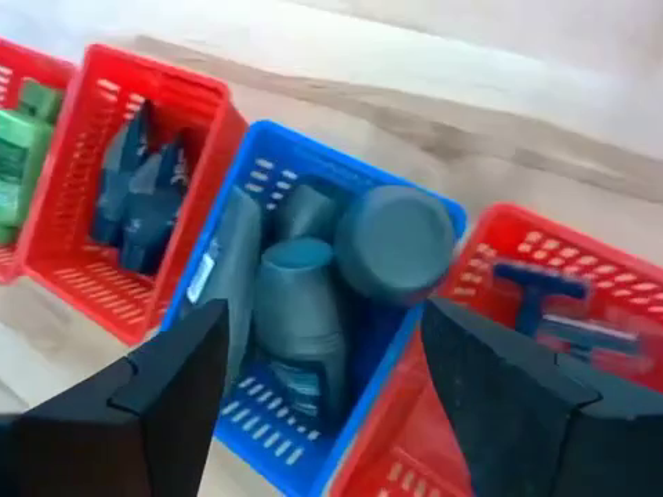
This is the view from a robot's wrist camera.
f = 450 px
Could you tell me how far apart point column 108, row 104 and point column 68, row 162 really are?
1.8 in
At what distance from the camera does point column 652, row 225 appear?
8.7 in
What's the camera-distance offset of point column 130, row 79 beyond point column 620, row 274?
3.4 in
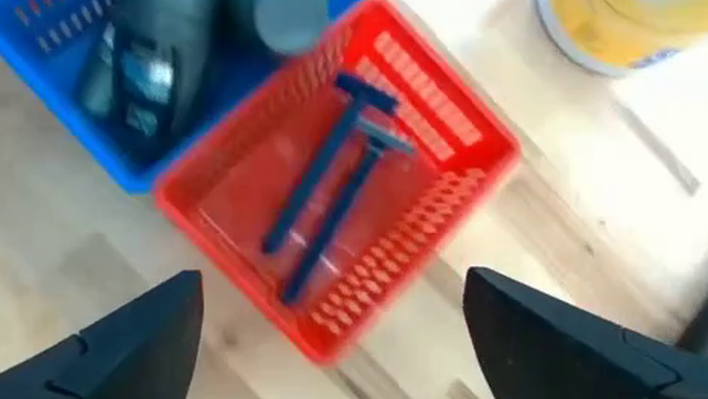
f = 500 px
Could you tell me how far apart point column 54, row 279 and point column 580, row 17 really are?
13.8 in
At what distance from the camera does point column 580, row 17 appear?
13.0 in
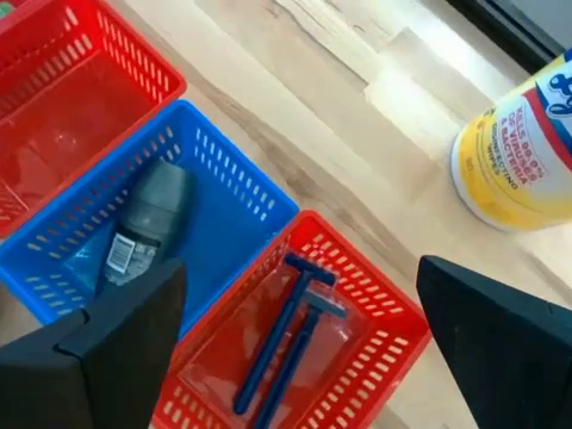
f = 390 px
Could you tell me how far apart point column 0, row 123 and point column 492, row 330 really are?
13.5 in
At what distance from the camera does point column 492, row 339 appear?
3.1 in
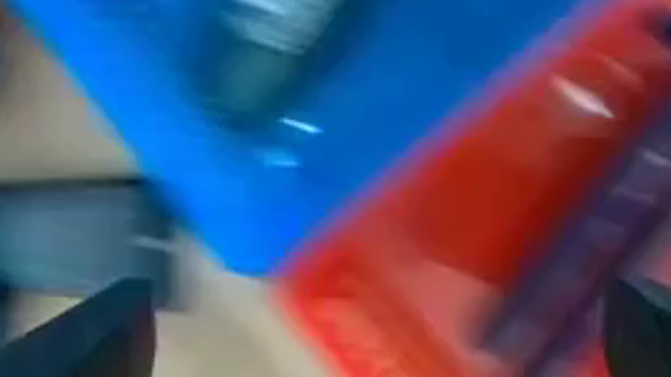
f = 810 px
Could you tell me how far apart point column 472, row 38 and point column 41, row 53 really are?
5.6 in
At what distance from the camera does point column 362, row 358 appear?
8.3 in
